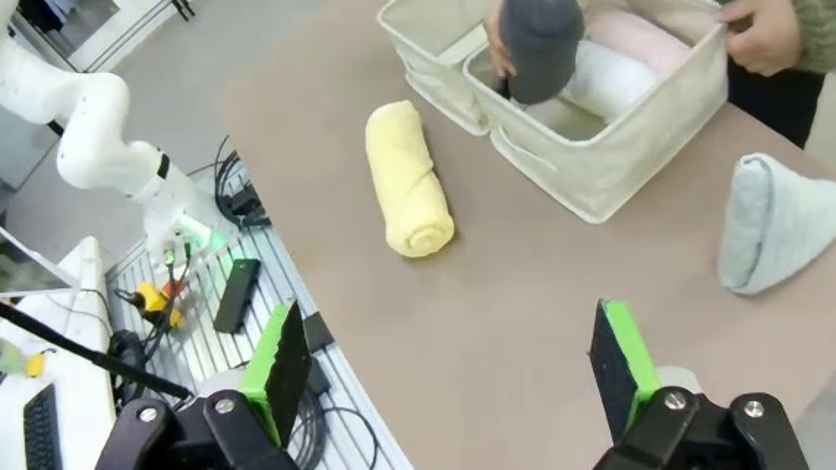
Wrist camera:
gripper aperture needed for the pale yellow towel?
7.8 centimetres
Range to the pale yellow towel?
62.6 centimetres
